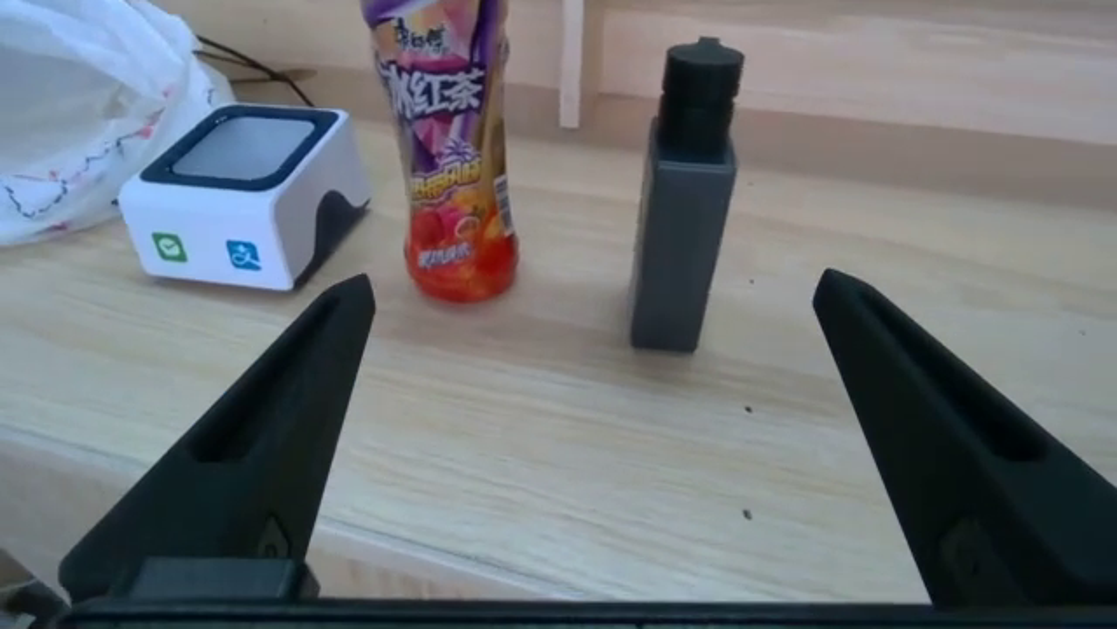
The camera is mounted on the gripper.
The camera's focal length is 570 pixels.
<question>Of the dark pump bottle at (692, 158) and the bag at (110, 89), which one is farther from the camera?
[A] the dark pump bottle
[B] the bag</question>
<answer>B</answer>
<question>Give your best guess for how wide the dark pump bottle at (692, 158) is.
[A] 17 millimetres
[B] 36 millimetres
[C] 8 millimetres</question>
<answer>B</answer>
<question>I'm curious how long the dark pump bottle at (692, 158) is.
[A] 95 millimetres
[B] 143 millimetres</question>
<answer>B</answer>
